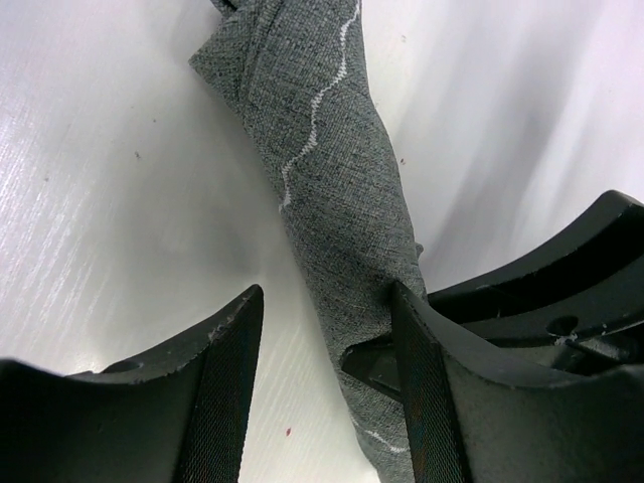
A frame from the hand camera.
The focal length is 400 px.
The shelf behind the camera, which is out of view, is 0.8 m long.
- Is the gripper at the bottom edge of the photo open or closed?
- It is open.
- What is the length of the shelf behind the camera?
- 0.8 m
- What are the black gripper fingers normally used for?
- They are normally used for grasping and holding objects.
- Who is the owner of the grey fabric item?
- The photo does not show who owns the grey fabric item, so I cannot tell.
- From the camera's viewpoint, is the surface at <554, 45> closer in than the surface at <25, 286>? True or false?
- false
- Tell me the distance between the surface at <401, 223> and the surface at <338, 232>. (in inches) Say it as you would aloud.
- one inch
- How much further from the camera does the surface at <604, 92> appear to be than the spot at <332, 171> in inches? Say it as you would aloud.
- six inches
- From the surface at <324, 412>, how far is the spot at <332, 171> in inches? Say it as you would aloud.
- five inches
